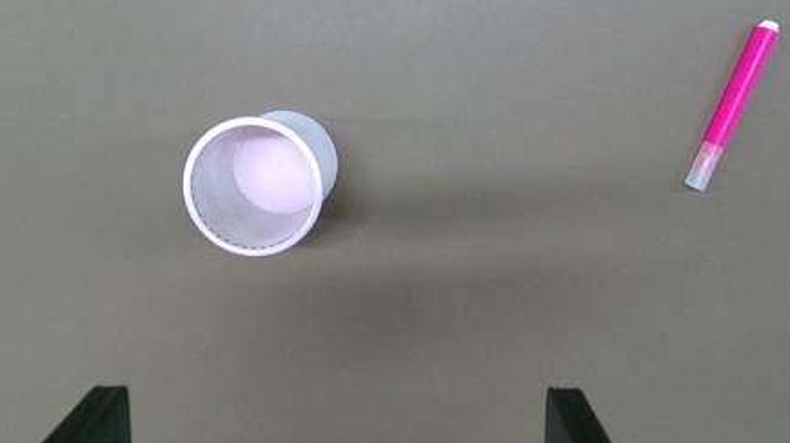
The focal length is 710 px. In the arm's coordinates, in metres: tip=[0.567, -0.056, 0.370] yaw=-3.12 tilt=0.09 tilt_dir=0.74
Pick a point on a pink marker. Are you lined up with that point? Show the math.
Pink marker: at (752, 60)
Going straight down, the gripper lands at: (404, 148)
Gap right in the image ~ 0.246 m
Gap up in the image ~ 0.061 m
Image right, in the arm's axes = (cos(yaw), sin(yaw)) = (cos(-3.12), sin(-3.12)) = (-1.000, -0.022)
Image up, in the arm's axes = (-sin(yaw), cos(yaw)) = (0.022, -1.000)
Move = gap right * image right + gap up * image up = 0.246 * (-1.000, -0.022) + 0.061 * (0.022, -1.000) = (-0.245, -0.066) m
Target = tip + move = (0.567, -0.056) + (-0.245, -0.066) = (0.322, -0.122) m
Distance to move = sqrt((-0.245)**2 + (-0.066)**2) = 0.254 m
Lined up (within 0.02 m)? 0.254 >= 0.02, so no
